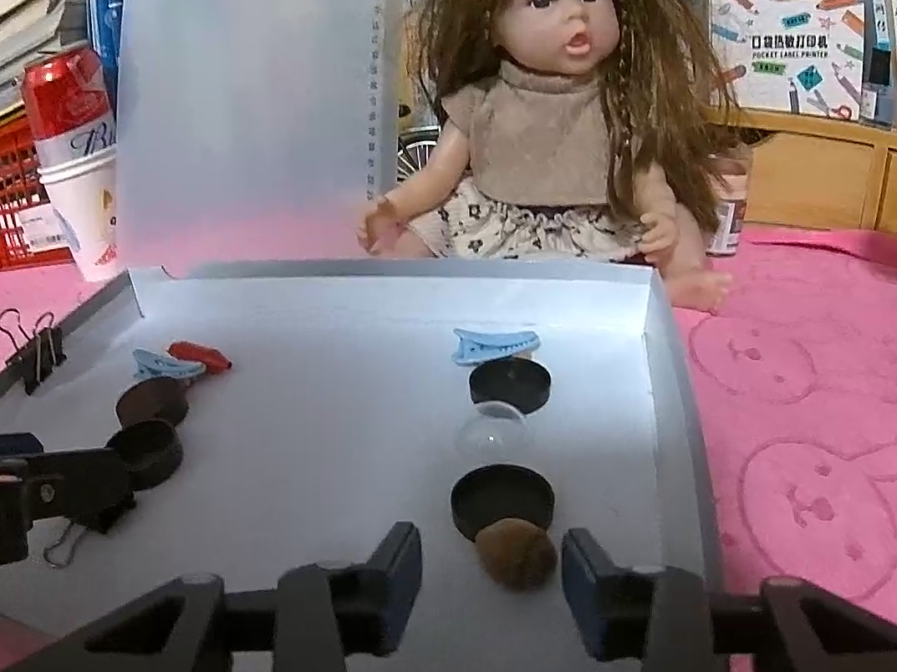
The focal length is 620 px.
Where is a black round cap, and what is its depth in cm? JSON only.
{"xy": [502, 498], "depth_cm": 20.2}
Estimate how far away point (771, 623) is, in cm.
7.7
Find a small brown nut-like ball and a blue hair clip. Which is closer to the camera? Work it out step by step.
Small brown nut-like ball: pixel (517, 555), depth ≈ 17.2 cm
Blue hair clip: pixel (496, 343), depth ≈ 27.4 cm
Comparison: 17.2 < 27.4
Closer to the camera: small brown nut-like ball
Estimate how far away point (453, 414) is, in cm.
24.8
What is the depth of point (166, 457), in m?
0.22
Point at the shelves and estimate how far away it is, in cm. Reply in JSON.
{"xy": [807, 174], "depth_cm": 38.4}
